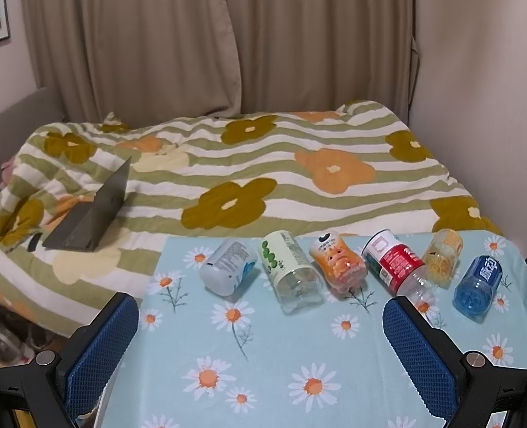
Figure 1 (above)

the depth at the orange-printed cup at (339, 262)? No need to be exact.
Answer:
From the lens, the orange-printed cup at (339, 262) is about 399 mm away.
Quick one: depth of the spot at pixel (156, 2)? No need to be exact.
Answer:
The spot at pixel (156, 2) lies at roughly 1126 mm from the camera.
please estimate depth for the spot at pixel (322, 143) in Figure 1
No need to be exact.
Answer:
Seen from the camera, the spot at pixel (322, 143) in Figure 1 lies at a depth of 1178 mm.
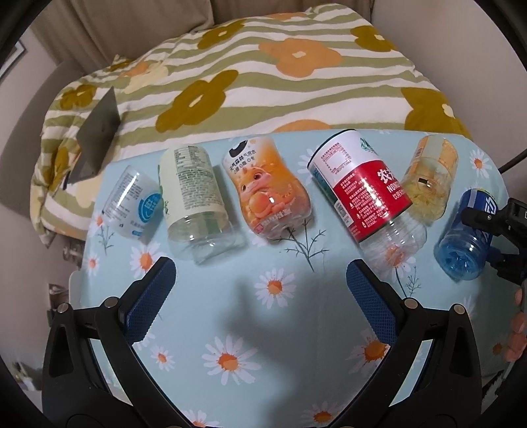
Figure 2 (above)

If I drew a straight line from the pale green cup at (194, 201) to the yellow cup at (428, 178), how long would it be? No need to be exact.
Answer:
The pale green cup at (194, 201) and the yellow cup at (428, 178) sit about 216 mm from each other.
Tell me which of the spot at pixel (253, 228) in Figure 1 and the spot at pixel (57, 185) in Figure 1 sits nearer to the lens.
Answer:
Between the spot at pixel (253, 228) in Figure 1 and the spot at pixel (57, 185) in Figure 1, the lens is nearest to the spot at pixel (253, 228) in Figure 1.
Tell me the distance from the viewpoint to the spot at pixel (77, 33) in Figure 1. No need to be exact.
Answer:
The distance from the camera to the spot at pixel (77, 33) in Figure 1 is 1148 mm.
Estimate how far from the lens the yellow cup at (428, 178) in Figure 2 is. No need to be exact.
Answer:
As far as I can tell, the yellow cup at (428, 178) in Figure 2 is 141 mm from the camera.
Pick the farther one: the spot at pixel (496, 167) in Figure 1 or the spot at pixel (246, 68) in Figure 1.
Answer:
Of the two, the spot at pixel (496, 167) in Figure 1 and the spot at pixel (246, 68) in Figure 1, the farther is the spot at pixel (246, 68) in Figure 1.
